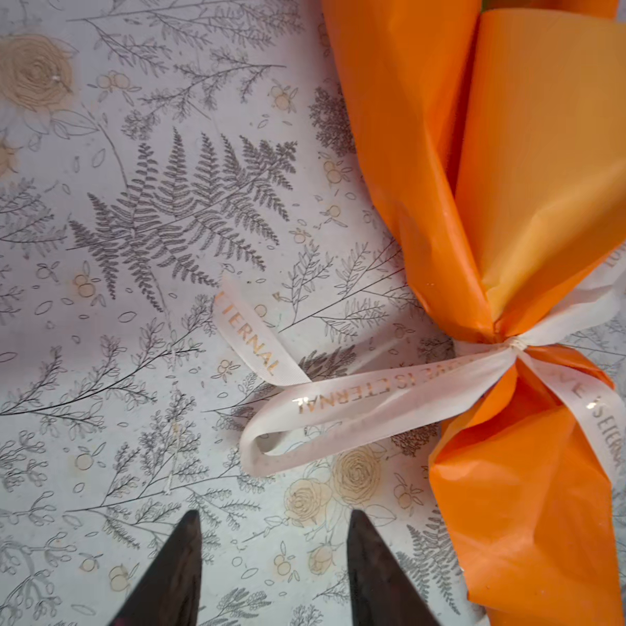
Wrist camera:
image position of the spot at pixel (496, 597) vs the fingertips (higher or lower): Lower.
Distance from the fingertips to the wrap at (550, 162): 22 centimeters.
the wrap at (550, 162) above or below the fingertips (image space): Above.
